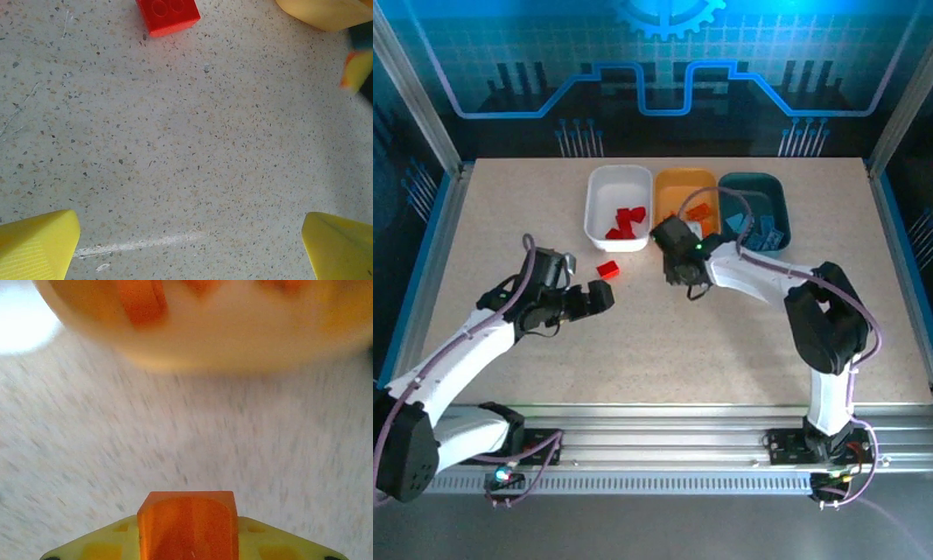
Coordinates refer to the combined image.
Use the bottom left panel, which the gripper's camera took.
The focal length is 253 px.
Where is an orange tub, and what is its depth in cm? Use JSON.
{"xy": [237, 338], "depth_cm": 15.9}
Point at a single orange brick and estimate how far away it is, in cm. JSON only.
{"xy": [187, 537], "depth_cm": 6.9}
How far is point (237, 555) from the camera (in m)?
0.06
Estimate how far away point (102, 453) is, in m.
0.16
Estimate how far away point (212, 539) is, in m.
0.07
